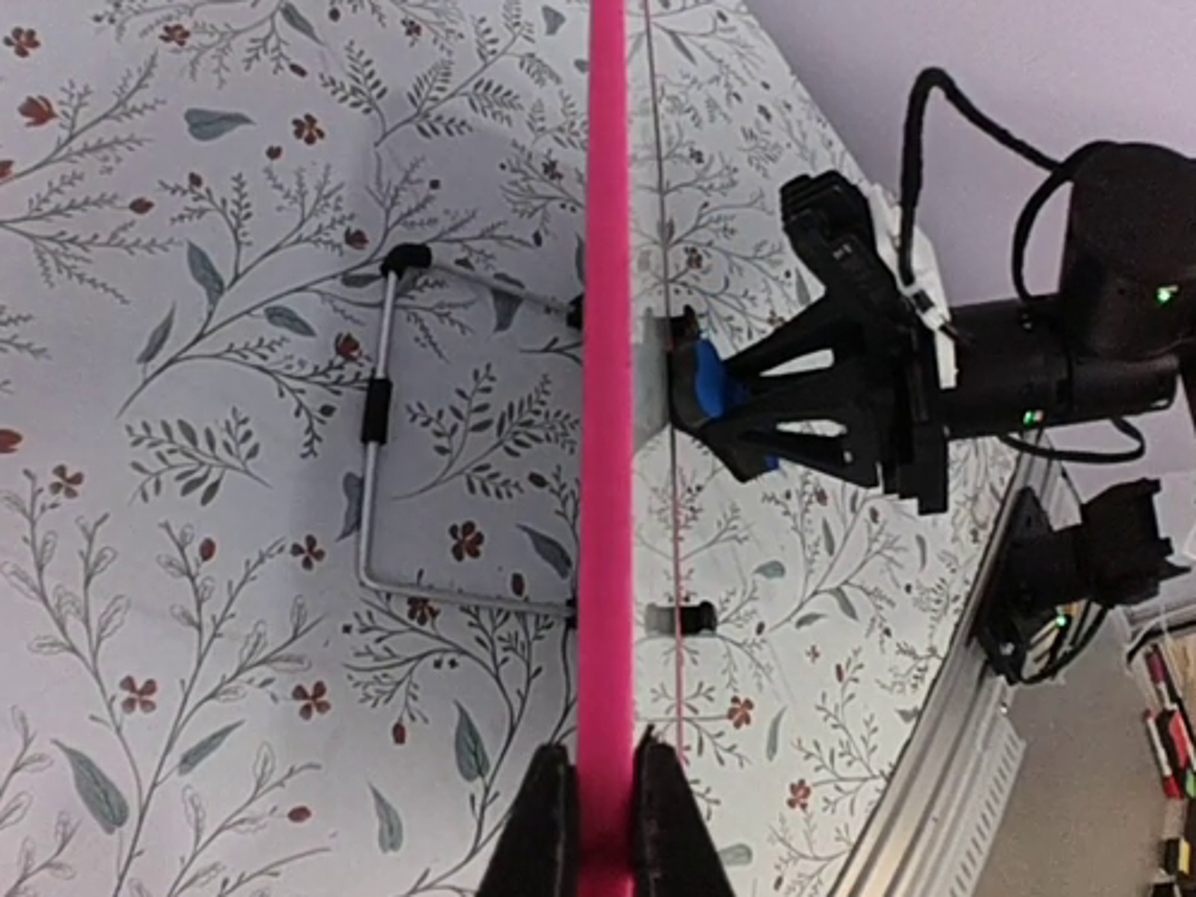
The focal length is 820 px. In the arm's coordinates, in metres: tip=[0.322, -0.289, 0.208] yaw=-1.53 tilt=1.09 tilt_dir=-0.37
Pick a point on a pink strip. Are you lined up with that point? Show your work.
Pink strip: at (605, 581)
Where the gripper would land if lowered vertically: (233, 748)
Error right in the picture ≈ -0.008 m (as if seen from straight overhead; perspective puts the point's pixel right of the landing spot)
Error up in the picture ≈ 0.022 m
Picture right, in the arm's axes = (cos(yaw), sin(yaw)) = (cos(-1.53), sin(-1.53)) = (0.041, -0.999)
Picture up, in the arm's axes = (-sin(yaw), cos(yaw)) = (0.999, 0.041)
Move = error right × picture right + error up × picture up = -0.008 × (0.041, -0.999) + 0.022 × (0.999, 0.041) = (0.022, 0.009) m
Goal = tip + move = (0.322, -0.289) + (0.022, 0.009) = (0.344, -0.280) m
Distance to move = √(0.022² + 0.009²) = 0.024 m
Lined up (within 0.02 m)? 0.024 ≥ 0.02, so no
